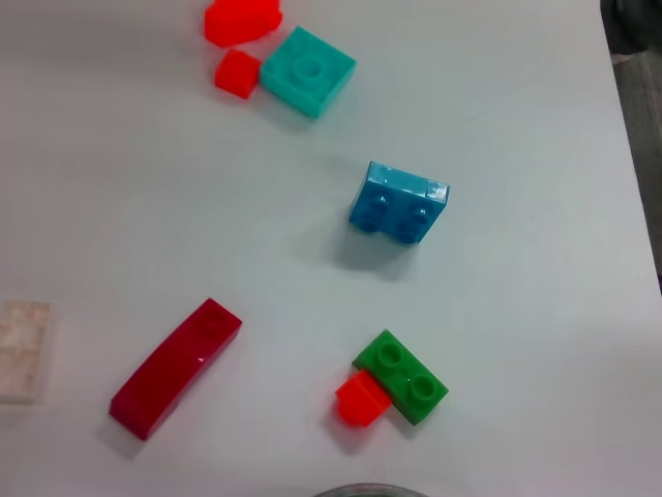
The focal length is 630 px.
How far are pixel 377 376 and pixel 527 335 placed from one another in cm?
6.8

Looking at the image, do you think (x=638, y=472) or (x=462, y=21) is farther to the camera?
(x=462, y=21)

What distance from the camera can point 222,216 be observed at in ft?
0.807

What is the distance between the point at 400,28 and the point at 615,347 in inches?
6.97

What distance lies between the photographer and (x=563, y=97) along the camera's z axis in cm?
31.0

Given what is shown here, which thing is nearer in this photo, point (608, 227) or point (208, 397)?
point (208, 397)

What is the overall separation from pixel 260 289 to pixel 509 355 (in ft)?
0.324

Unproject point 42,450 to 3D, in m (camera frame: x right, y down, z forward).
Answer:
(-0.088, 0.062, 0.198)

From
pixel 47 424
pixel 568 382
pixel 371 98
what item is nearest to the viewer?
pixel 47 424

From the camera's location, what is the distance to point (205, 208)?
246 mm

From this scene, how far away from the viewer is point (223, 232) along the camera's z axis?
243 mm

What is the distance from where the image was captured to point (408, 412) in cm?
22.0

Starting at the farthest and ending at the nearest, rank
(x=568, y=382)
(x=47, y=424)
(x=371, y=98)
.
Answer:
(x=371, y=98), (x=568, y=382), (x=47, y=424)

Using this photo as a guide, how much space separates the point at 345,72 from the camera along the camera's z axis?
0.275 meters

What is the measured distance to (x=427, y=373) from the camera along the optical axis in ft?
0.731

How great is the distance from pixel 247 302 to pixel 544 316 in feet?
0.388

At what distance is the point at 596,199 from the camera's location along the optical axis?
0.937ft

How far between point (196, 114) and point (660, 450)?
0.224 m

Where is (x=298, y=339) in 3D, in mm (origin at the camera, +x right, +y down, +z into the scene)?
(-9, 32, 230)

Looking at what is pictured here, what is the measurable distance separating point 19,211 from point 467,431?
18.0 cm

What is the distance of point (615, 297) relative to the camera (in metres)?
0.264

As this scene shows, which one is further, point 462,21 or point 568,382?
point 462,21

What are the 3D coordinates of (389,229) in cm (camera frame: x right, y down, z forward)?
(2.6, -0.9, 25.1)
